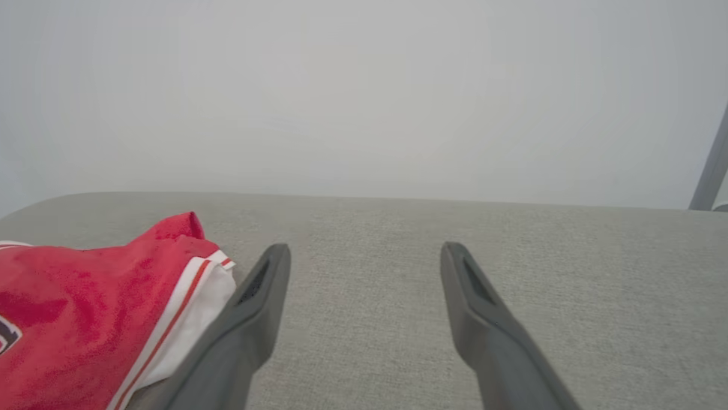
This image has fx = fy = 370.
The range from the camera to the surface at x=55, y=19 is 565 millimeters.
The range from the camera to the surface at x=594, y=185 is 534 millimeters.
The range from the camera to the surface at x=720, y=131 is 481 millimeters.
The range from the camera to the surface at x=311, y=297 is 289 millimeters.
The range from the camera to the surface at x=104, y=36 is 563 millimeters.
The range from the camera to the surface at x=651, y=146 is 493 millimeters.
